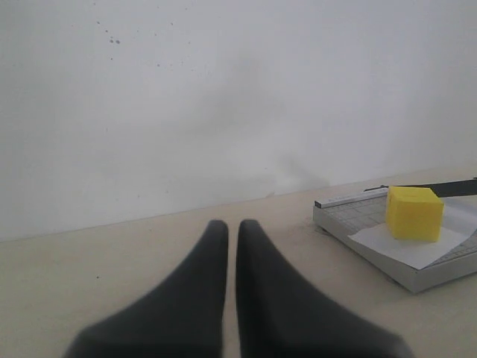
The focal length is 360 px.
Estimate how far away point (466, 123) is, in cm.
93.2
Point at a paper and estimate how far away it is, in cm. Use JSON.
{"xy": [459, 219], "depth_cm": 56.6}
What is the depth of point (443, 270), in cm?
47.3
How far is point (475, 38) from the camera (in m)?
0.855
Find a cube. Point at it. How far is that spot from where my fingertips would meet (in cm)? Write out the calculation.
Where the fingertips would meet: pixel (232, 246), depth ≈ 12.1 cm
Cube: pixel (414, 209), depth ≈ 51.6 cm
Forward = object depth − fingertip depth = 51.6 − 12.1 = 39.5 cm
Right of the fingertips ≈ 25.9 cm
Down from the fingertips ≈ 3.8 cm
Straight-line distance = √(forward² + right² + down²) = √(39.5² + 25.9² + 3.8²) = 47.4 cm
